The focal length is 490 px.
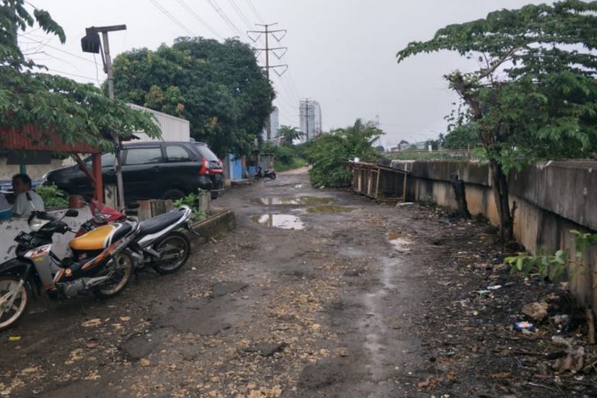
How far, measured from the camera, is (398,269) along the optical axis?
22.8 ft

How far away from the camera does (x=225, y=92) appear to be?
2329 cm

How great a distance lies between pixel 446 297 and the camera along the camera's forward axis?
18.2 feet

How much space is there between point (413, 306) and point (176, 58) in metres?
19.5

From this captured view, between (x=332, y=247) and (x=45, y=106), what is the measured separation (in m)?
5.20

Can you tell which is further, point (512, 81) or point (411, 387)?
point (512, 81)

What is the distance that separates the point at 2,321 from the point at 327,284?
3.57 m

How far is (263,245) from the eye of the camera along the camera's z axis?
8678mm

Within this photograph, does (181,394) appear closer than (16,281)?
Yes

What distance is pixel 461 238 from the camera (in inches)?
348

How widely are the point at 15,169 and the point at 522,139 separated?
12.3 metres

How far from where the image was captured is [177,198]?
10.8m

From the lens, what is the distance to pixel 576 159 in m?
6.25

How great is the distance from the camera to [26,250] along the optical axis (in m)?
4.90

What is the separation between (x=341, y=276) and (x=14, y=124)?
4.23 metres

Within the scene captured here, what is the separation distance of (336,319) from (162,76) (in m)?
18.6

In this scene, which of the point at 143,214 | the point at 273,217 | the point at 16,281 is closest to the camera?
the point at 16,281

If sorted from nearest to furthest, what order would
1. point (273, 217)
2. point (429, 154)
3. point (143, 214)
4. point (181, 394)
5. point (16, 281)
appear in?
point (181, 394)
point (16, 281)
point (143, 214)
point (273, 217)
point (429, 154)

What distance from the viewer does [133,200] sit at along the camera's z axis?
10.7m

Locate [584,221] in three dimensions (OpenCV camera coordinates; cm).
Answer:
(249, 19, 422)

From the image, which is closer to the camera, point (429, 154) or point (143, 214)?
point (143, 214)

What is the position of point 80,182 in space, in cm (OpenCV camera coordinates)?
(-483, -36, 1075)

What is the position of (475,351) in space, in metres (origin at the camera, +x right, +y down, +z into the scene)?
(1.44, 1.25, 3.97)
